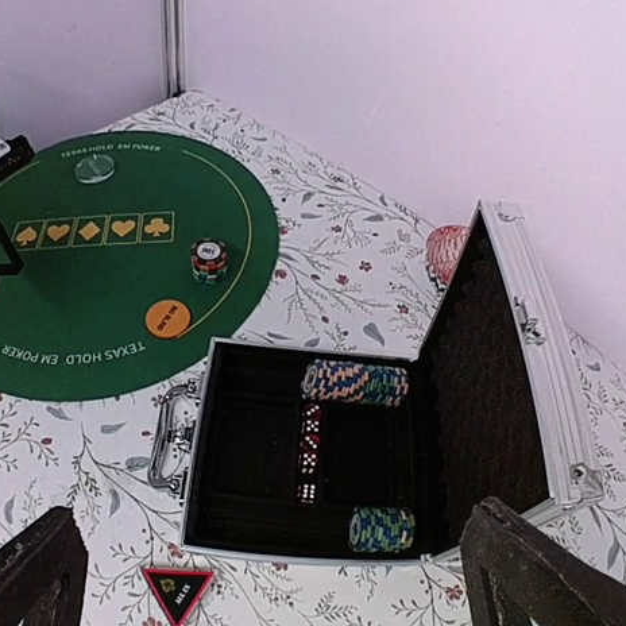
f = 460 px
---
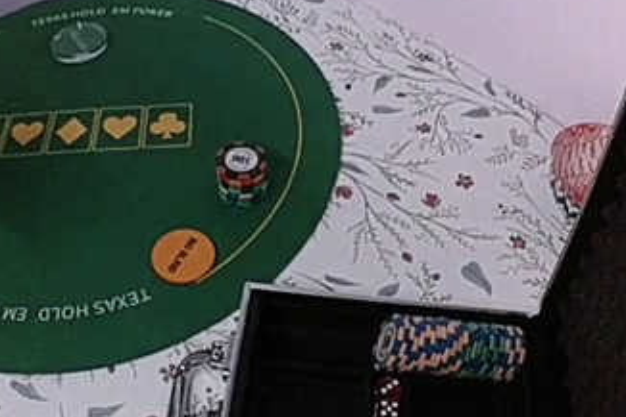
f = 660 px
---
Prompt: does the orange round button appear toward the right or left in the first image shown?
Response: left

